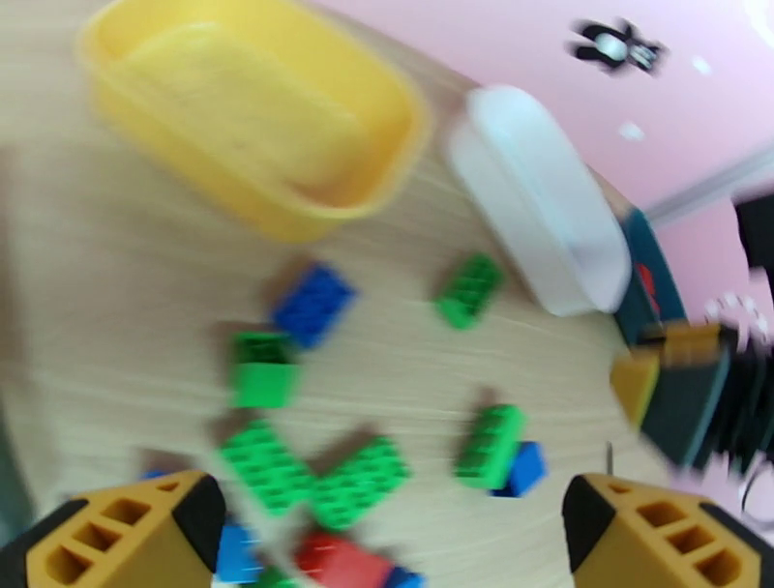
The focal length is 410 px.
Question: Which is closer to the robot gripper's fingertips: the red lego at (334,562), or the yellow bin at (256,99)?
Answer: The red lego

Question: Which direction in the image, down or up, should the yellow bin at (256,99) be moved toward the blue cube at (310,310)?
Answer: Down

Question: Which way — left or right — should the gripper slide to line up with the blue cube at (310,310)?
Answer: Left

